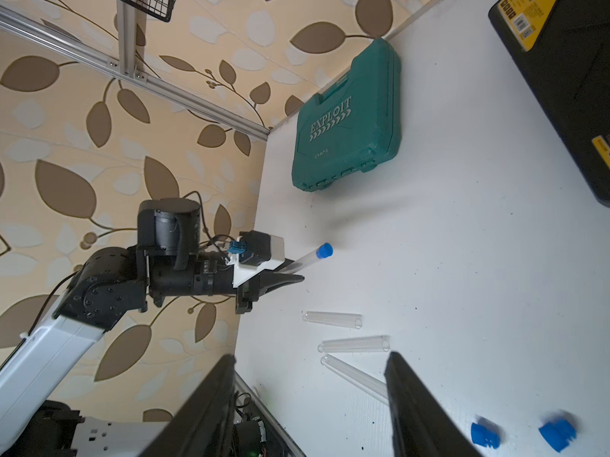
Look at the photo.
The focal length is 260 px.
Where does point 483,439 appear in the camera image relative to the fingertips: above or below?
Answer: Point 483,439 appears below the fingertips in the camera image.
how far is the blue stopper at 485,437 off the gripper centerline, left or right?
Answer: For the blue stopper at 485,437: 17.0 centimeters right.
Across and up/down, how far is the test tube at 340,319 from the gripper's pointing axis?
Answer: Shift 5.8 centimeters right and 23.9 centimeters down.
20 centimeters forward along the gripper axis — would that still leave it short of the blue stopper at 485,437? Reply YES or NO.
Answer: NO
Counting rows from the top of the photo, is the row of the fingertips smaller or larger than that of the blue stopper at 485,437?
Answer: The row number is smaller for the fingertips.
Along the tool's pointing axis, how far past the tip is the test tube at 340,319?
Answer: 25.6 centimeters.
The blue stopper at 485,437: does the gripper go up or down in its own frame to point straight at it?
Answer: It's down in the gripper's frame.
